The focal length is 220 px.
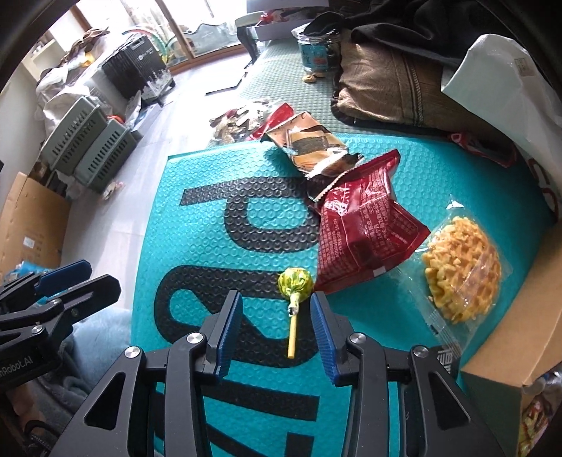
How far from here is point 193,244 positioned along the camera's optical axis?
20.7 cm

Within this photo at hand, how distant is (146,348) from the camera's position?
0.586 ft

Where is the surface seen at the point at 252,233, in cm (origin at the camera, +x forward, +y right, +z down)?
(20.0, -2.4, -0.6)

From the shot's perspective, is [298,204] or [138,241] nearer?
[298,204]

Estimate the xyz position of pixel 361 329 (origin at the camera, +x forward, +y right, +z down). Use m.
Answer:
(0.148, 0.065, 0.069)

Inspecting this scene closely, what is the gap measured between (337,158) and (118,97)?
1828 mm

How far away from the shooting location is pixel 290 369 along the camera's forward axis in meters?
0.149

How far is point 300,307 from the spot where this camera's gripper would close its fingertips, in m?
0.043

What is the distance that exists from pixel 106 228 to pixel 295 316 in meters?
1.204

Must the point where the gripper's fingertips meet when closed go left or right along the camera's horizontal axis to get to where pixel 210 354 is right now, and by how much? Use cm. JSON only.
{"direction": "left", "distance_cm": 2.6}

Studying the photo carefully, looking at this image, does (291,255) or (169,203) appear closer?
(291,255)

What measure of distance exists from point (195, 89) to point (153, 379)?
1.708 metres

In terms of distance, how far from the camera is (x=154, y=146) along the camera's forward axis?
103.7 cm

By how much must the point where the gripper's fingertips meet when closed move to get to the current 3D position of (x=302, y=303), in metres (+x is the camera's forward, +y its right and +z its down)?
(0.037, 0.018, 0.014)

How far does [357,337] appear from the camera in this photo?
0.076 meters

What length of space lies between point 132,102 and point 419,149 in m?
1.803

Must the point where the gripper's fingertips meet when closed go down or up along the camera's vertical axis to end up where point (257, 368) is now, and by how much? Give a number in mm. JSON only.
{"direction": "down", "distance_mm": 69}

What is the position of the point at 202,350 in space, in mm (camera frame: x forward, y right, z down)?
(73, -29, 43)

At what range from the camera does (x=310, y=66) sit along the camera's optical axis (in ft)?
0.952

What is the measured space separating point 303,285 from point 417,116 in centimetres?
24.0

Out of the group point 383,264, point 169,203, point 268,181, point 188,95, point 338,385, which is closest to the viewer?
point 338,385

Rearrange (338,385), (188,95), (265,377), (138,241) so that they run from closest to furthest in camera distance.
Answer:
(338,385) < (265,377) < (138,241) < (188,95)

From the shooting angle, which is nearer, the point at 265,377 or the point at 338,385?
the point at 338,385

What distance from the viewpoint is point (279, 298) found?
0.173 metres

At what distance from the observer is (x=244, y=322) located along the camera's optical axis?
172 millimetres

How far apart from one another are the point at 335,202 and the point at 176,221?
0.173 metres

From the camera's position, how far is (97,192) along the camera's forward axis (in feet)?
3.314
